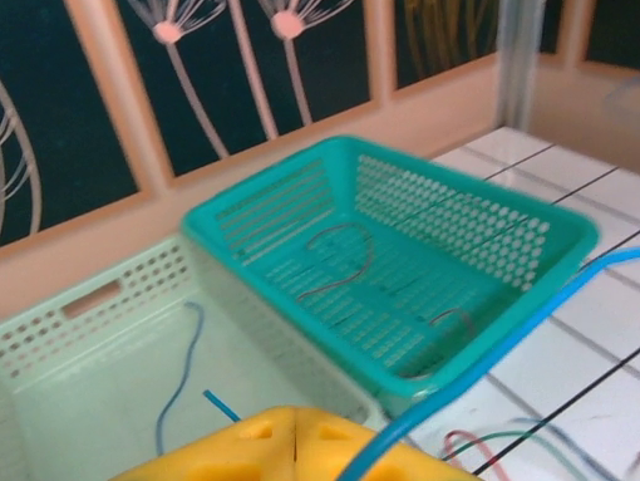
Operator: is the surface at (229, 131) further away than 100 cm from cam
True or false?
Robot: False.
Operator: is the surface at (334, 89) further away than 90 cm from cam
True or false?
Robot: False.
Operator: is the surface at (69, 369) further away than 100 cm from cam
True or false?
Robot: False.
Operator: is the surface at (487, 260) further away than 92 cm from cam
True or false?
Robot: False.
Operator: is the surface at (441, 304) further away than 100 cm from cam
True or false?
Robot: False.
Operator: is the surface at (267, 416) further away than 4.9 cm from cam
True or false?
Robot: True.
